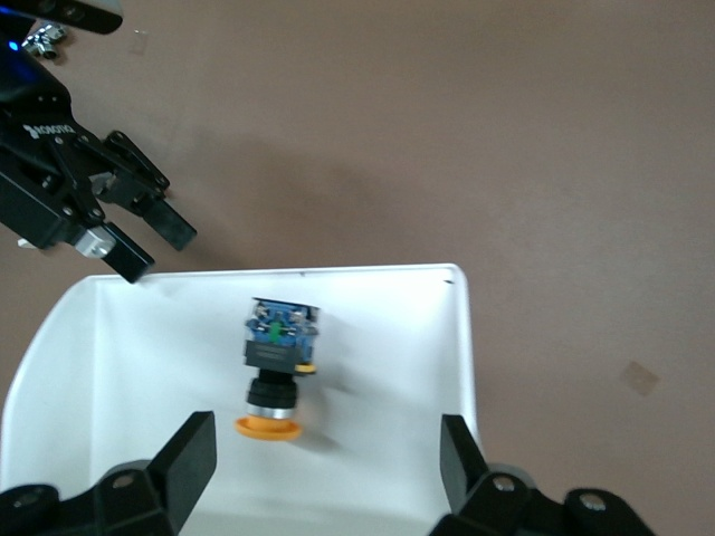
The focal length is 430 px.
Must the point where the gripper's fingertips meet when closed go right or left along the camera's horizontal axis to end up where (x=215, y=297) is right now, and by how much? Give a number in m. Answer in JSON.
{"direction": "left", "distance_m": 0.088}

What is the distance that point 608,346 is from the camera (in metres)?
0.429

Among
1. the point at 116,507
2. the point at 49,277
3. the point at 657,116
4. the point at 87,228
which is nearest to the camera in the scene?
the point at 116,507

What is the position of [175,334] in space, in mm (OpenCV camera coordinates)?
(-129, 45, 300)

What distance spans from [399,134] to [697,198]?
1.000 ft

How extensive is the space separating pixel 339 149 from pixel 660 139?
1.089 feet

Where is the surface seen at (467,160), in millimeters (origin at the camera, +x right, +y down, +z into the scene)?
(116, -118, 465)

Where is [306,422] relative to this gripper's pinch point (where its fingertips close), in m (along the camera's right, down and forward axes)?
(-0.025, 0.043, 0.125)

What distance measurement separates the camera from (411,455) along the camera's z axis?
0.273 m

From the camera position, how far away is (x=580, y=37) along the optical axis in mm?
449

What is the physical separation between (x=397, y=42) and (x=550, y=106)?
18.3 centimetres

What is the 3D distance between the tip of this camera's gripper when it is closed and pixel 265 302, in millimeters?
115

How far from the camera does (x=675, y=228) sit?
0.423 m

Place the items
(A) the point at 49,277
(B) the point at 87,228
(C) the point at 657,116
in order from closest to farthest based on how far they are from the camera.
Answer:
(B) the point at 87,228 → (C) the point at 657,116 → (A) the point at 49,277

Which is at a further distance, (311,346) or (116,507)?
(311,346)

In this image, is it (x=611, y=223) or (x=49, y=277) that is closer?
(x=611, y=223)

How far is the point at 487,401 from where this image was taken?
449mm

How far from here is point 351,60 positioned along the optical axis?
49.6cm

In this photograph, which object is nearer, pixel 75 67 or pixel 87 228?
pixel 87 228

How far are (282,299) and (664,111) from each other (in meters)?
0.425

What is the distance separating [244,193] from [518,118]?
31.9 centimetres

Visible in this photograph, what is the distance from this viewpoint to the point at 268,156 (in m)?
0.509

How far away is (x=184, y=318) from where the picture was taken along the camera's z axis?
298 mm

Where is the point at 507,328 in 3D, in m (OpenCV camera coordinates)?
(0.153, 0.062, 0.449)

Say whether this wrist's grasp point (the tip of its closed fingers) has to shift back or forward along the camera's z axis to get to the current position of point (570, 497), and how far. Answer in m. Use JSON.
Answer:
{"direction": "back", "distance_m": 0.063}

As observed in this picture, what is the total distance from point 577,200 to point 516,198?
2.35 inches

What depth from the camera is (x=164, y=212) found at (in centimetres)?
31.9
